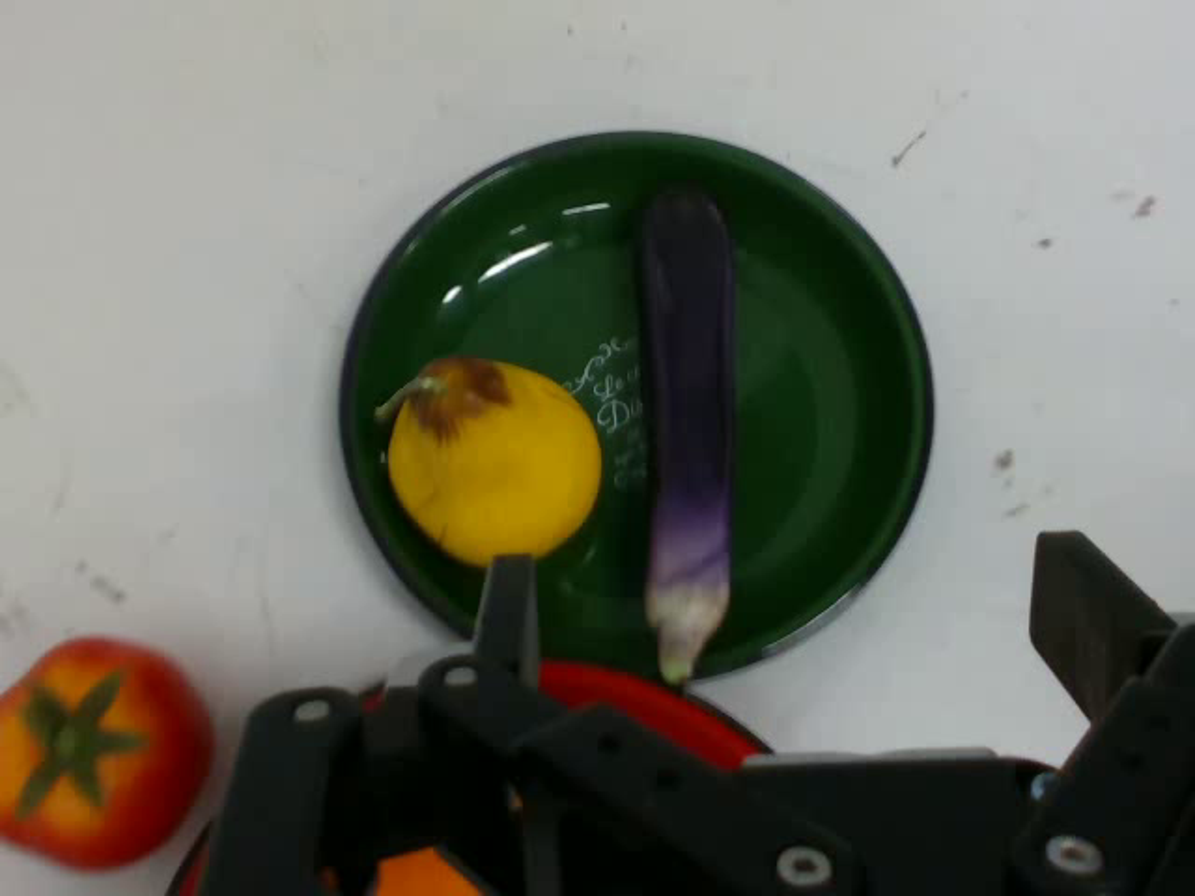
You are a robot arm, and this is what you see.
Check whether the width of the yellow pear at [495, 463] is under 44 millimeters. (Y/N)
N

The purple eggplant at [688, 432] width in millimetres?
31

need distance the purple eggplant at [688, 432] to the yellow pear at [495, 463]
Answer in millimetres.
78

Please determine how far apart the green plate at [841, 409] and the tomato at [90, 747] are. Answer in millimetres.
288

